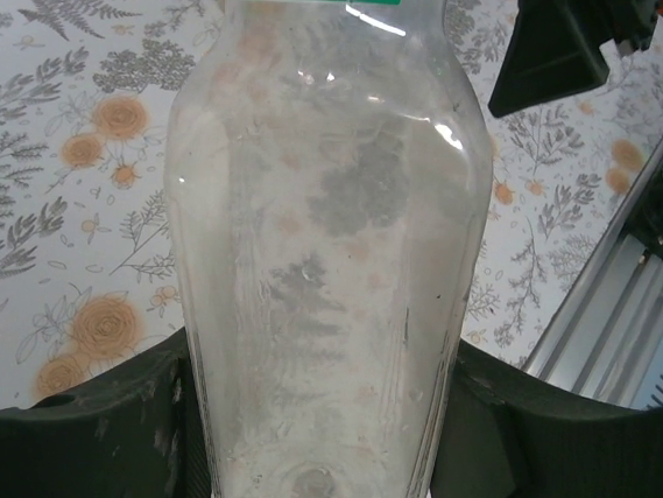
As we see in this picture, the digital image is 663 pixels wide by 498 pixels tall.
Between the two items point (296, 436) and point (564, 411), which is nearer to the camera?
point (564, 411)

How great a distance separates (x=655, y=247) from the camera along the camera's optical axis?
17.96 inches

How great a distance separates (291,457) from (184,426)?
0.024 metres

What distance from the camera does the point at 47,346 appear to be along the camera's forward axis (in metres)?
0.292

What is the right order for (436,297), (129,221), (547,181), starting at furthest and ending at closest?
(547,181)
(129,221)
(436,297)

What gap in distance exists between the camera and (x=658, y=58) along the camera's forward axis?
0.581 m

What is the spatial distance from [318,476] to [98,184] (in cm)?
31.4

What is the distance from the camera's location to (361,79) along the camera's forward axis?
0.074 m

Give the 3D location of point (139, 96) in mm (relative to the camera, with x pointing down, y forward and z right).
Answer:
(-128, 378, -162)

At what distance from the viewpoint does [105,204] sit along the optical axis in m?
0.337

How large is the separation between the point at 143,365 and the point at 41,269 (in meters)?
0.274

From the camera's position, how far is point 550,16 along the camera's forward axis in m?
0.266

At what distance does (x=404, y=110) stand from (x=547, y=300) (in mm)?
381

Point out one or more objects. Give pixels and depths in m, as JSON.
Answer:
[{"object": "bottle", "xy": [330, 269], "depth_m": 0.082}]

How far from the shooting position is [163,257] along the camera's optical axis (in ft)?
1.095

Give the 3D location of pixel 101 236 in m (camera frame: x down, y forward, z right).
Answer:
(-0.009, 0.327, -0.168)

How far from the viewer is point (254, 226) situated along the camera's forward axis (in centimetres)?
7.9

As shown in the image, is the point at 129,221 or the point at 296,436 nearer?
the point at 296,436
